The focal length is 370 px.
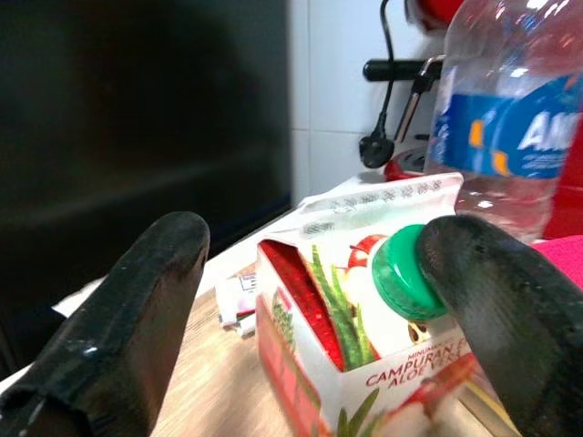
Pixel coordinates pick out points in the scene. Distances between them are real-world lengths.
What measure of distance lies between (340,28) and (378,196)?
53.5cm

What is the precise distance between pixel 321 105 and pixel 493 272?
60.2 cm

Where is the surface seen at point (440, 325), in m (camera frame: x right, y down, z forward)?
(0.044, 0.033, 0.107)

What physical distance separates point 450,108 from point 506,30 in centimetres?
3.6

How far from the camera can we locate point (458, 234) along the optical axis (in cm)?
8.3

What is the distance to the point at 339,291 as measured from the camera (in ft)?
0.35

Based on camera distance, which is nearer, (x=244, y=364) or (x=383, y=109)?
(x=244, y=364)

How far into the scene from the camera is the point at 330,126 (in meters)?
0.64

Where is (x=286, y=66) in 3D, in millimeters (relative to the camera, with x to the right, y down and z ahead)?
(-6, -229, 569)

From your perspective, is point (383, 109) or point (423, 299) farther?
point (383, 109)

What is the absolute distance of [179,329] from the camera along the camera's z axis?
76 millimetres

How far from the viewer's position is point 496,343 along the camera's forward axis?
72mm

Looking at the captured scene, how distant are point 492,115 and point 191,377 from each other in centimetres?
18.4

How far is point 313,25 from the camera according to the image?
59.5cm

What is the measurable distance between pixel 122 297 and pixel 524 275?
0.07m

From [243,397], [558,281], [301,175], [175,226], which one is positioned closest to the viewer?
[558,281]

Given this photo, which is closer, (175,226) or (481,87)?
(175,226)

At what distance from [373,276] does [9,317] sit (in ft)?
1.05

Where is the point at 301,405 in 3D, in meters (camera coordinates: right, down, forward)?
(0.004, 0.068, 0.130)

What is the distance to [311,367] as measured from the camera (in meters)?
0.11

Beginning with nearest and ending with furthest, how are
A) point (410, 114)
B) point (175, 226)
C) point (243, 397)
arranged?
1. point (175, 226)
2. point (243, 397)
3. point (410, 114)

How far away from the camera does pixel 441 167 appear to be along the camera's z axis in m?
0.17

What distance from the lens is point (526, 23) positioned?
0.473 ft
